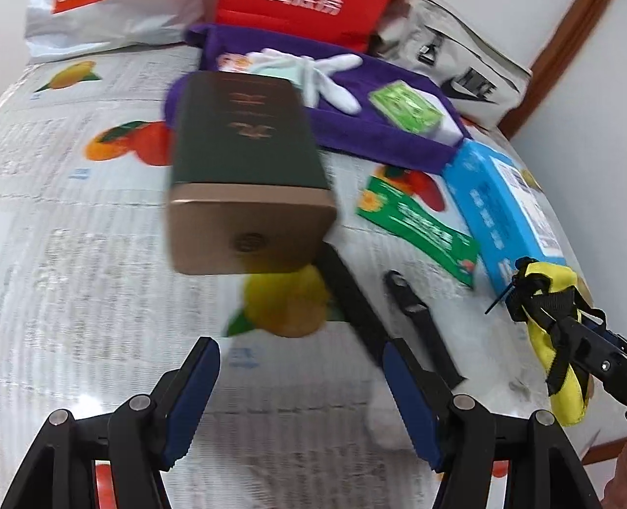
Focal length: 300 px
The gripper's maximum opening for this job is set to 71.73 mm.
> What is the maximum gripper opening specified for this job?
71.73 mm
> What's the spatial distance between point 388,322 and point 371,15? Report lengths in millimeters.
Roughly 409 millimetres.
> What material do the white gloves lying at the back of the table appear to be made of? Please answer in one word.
Fabric
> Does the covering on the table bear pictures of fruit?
Yes, it does.
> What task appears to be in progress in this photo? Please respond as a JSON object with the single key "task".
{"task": "moving a box with a robotic gripper over a table"}
